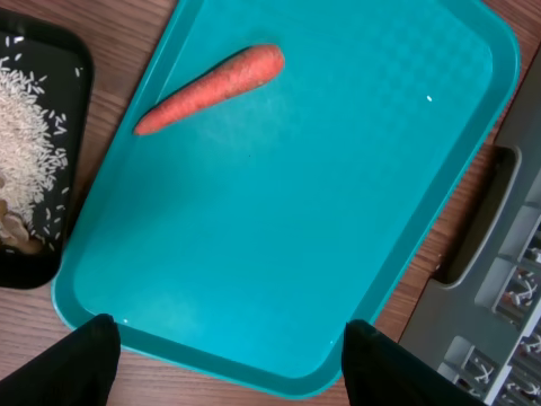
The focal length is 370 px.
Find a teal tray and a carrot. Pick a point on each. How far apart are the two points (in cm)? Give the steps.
Teal tray: at (259, 213), depth ≈ 33.4 cm
Carrot: at (255, 65), depth ≈ 27.4 cm
Gap across the image ≈ 11.2 cm
Depth gap = 33.4 - 27.4 = 6.0 cm
Distance = sqrt(gap across the image^2 + depth gap^2) = sqrt(11.2^2 + 6.0^2) = 12.7 cm
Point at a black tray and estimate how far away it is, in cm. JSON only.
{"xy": [54, 50], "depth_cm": 26.5}
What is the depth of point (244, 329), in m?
0.362
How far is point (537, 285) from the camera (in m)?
0.315
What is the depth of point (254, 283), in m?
0.351
